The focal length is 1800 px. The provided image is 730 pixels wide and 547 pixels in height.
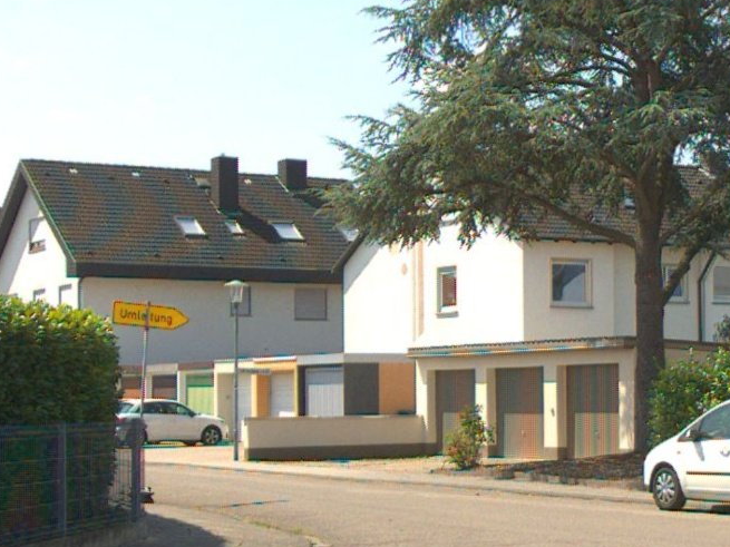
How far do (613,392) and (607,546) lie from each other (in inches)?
885

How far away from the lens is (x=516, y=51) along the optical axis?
110ft

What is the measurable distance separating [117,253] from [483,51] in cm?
3866

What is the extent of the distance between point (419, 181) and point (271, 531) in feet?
48.0

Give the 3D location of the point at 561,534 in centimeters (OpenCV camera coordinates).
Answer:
(219, 278, 1993)

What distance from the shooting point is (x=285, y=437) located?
4525cm

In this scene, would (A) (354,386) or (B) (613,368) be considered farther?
(A) (354,386)

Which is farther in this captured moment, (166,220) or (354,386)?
(166,220)

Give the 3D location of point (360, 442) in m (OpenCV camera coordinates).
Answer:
(-0.10, 4.15, 46.28)

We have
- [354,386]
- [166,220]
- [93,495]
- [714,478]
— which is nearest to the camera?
[93,495]

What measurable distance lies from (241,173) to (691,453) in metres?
55.2

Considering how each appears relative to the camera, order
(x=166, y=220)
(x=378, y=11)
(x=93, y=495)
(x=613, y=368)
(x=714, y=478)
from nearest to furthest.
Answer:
(x=93, y=495)
(x=714, y=478)
(x=378, y=11)
(x=613, y=368)
(x=166, y=220)

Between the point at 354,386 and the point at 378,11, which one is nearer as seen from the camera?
the point at 378,11

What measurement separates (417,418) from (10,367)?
101ft

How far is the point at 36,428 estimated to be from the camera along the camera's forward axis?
17169 millimetres

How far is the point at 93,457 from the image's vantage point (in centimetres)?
1873

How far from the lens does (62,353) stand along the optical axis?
1781cm

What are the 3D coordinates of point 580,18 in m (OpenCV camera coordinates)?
(4.35, -4.92, 36.53)

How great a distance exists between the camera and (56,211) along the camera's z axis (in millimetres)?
71419

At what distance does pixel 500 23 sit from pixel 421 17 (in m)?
1.71

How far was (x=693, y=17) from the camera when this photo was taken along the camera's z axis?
34988 millimetres

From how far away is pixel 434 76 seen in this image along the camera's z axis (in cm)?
3831

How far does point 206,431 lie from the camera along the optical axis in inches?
2197
